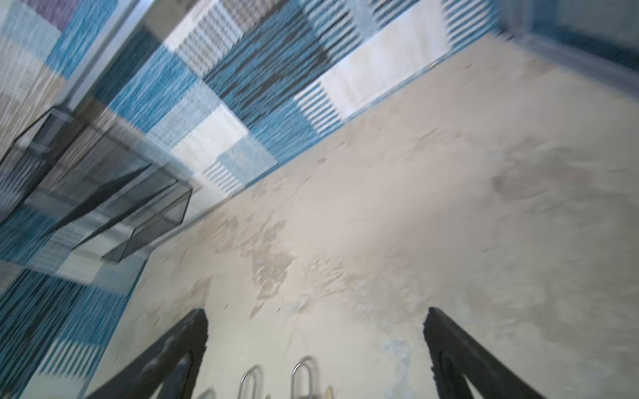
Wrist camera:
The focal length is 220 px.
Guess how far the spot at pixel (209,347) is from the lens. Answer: The depth is 15.5 inches.
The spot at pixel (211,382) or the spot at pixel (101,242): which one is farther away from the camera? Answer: the spot at pixel (101,242)
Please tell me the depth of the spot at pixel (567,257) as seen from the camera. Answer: 7.9 inches from the camera.
